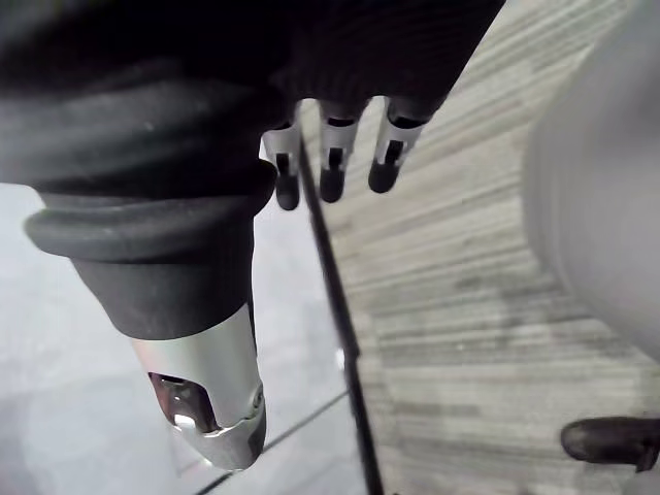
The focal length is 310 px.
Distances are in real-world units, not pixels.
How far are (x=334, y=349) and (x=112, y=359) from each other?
0.437 meters

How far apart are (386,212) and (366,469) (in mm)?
572

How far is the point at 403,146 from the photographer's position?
0.431 feet

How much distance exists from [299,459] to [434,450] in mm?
309

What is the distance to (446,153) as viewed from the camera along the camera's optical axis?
2.053 ft

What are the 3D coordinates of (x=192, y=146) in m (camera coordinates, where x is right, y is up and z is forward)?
(-0.019, 0.016, 0.046)

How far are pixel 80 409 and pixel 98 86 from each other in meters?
0.443

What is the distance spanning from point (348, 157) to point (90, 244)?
0.117 metres

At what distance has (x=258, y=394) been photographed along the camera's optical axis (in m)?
0.087

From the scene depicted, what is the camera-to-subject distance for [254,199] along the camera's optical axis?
0.198 ft

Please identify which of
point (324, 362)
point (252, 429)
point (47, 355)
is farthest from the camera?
point (324, 362)

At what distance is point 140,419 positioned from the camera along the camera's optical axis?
0.396 meters

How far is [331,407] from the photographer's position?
65.4cm

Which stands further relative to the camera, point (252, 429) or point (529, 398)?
point (529, 398)

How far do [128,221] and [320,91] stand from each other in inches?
1.92

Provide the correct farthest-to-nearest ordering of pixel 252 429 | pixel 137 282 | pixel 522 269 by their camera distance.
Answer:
pixel 522 269 → pixel 252 429 → pixel 137 282

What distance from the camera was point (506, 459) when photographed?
58.6 centimetres

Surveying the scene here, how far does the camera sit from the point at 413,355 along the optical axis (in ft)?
2.281

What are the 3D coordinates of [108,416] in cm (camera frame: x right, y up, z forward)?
(-25.1, -18.6, 37.2)

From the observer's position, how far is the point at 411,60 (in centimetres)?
6.8

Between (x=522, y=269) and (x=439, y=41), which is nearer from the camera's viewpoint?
(x=439, y=41)

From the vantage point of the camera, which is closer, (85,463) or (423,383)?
(85,463)

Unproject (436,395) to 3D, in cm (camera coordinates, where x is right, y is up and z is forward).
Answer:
(24.6, -28.9, 66.6)
